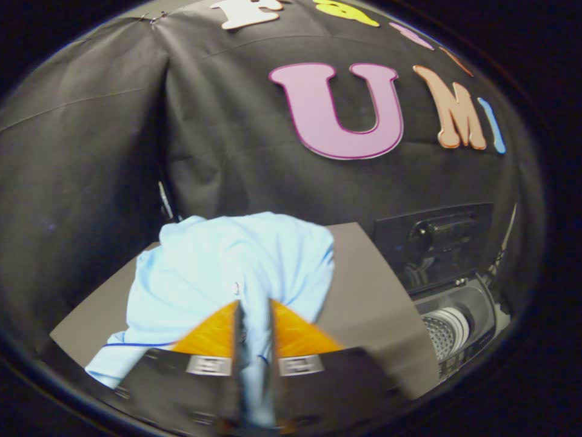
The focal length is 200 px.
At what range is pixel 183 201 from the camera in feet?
1.47

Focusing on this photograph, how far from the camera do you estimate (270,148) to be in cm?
45.7

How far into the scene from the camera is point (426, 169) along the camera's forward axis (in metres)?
0.44

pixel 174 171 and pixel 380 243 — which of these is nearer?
pixel 380 243

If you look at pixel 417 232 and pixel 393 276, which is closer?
pixel 393 276

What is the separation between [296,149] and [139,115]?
37.7 centimetres

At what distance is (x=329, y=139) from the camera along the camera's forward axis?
0.44 metres

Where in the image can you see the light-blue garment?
[231,267]

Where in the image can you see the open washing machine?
(453, 328)

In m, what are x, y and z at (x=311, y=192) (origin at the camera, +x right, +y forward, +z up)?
(0.053, 0.504, 0.075)

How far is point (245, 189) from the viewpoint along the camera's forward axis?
49.8 cm

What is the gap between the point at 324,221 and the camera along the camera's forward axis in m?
0.54

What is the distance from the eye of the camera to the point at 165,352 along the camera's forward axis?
0.172 feet

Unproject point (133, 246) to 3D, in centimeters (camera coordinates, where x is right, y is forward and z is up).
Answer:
(-31.2, 30.1, -6.3)

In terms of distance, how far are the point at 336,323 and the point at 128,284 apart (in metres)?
0.26

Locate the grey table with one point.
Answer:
(371, 291)

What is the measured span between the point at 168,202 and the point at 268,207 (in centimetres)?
26.1

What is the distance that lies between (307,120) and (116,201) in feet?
1.49

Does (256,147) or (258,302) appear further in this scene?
(256,147)

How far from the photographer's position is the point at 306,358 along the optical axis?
2.49 inches
